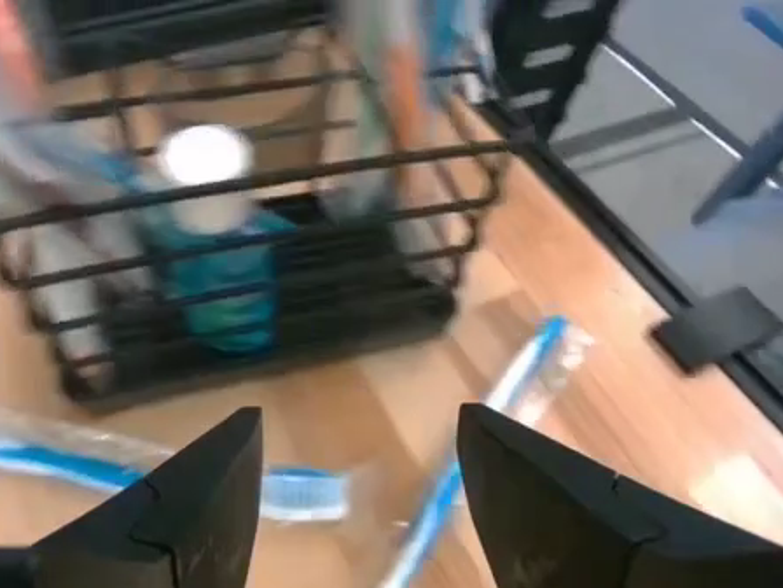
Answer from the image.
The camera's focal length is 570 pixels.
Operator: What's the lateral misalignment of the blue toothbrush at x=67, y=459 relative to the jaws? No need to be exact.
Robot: Left: 99 millimeters
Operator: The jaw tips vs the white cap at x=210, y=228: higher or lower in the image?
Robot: Lower
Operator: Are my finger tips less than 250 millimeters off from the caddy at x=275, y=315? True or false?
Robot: True
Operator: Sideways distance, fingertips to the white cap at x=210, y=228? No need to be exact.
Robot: Left: 39 millimeters
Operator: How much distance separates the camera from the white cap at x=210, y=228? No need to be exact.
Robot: Around 157 millimeters
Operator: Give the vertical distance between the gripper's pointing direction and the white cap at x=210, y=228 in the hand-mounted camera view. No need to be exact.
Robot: Up: 26 millimeters
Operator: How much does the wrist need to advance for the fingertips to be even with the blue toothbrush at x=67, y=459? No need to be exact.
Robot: Around 76 millimeters
